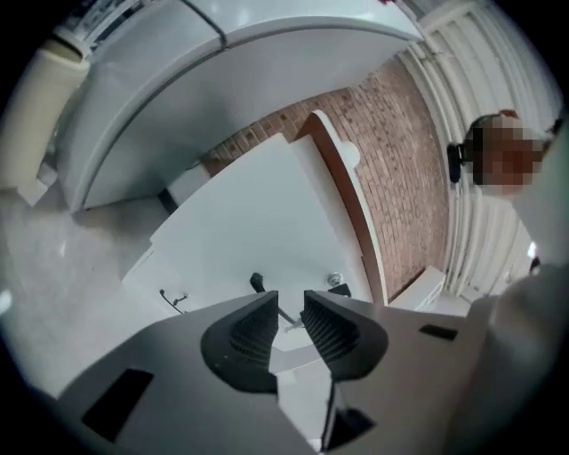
Tell me the distance between the surface at (386, 215) and the surface at (211, 163).
A) 525 millimeters
B) 1315 millimeters
C) 332 millimeters
D) 831 millimeters

B)

Pick the nearer of the surface at (204, 178) and the surface at (386, 215).
A) the surface at (386, 215)
B) the surface at (204, 178)

B)

Need to know the nearer one: the surface at (304, 164) or the surface at (211, 163).
A) the surface at (211, 163)
B) the surface at (304, 164)

B)

